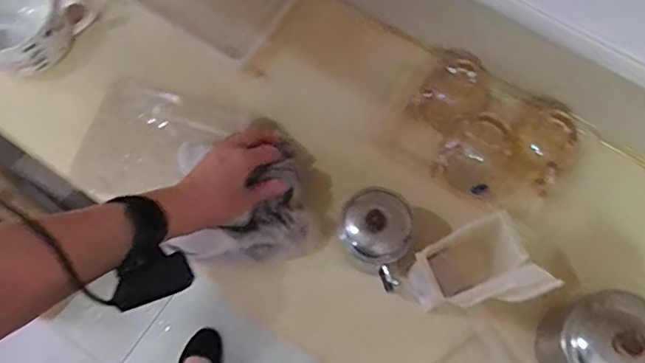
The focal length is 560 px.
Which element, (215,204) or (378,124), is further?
(378,124)

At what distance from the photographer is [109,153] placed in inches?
27.40

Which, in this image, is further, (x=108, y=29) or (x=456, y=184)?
(x=108, y=29)

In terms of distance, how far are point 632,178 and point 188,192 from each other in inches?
20.32

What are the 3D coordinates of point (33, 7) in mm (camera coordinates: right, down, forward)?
(-382, -230, 735)

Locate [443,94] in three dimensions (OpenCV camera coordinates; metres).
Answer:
(0.141, -0.102, 0.651)

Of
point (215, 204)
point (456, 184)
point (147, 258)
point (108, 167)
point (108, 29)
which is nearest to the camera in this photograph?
point (147, 258)

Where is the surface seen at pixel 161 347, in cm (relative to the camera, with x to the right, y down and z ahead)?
(-38.8, 40.2, 134.3)

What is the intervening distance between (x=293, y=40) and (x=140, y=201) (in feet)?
1.07

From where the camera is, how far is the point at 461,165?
0.62 meters

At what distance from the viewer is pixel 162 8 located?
76.6 centimetres

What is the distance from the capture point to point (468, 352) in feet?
1.98

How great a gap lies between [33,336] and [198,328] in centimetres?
41.2

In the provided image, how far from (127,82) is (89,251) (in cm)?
35.6

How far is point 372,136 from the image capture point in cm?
69.7

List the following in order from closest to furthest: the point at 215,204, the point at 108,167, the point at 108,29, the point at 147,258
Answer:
the point at 147,258 < the point at 215,204 < the point at 108,167 < the point at 108,29

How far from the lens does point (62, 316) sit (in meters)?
1.40

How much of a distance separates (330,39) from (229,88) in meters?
0.15

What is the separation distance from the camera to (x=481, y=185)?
0.62 m

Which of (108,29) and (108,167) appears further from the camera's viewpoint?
(108,29)

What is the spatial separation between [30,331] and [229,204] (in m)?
1.07

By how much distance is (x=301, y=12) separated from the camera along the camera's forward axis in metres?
0.72

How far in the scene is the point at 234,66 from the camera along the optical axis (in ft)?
2.40
